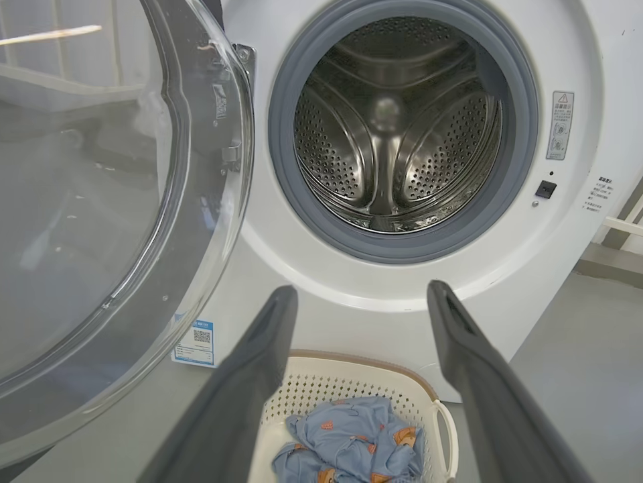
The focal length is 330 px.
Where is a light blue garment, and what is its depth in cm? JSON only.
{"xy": [358, 438], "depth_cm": 45.2}
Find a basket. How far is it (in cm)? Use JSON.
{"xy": [325, 376], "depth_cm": 51.4}
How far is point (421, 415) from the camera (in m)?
0.490
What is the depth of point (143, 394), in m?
0.502
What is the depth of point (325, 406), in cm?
51.0
